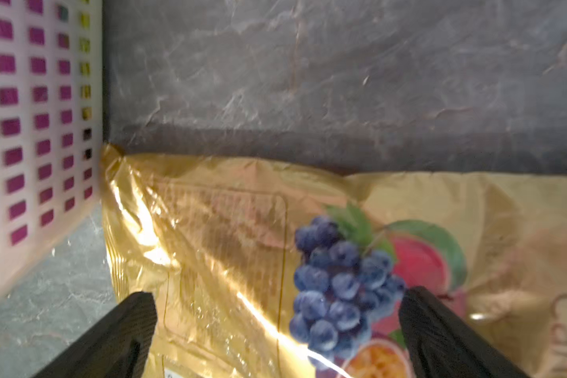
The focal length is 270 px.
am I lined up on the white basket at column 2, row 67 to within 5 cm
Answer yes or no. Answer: no
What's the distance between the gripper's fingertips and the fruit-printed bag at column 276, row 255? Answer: 2.5 cm
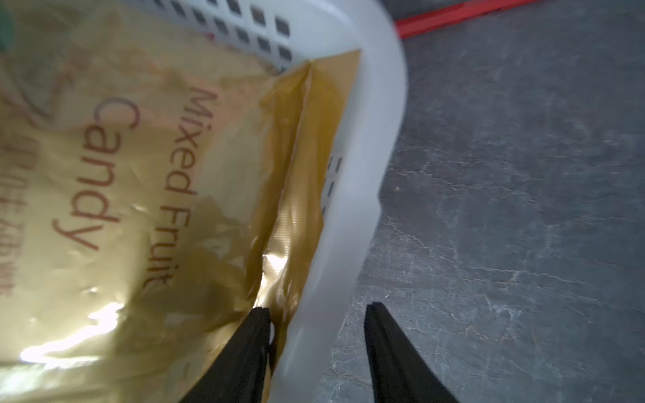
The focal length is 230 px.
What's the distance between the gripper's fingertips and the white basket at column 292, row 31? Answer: 11.4 cm
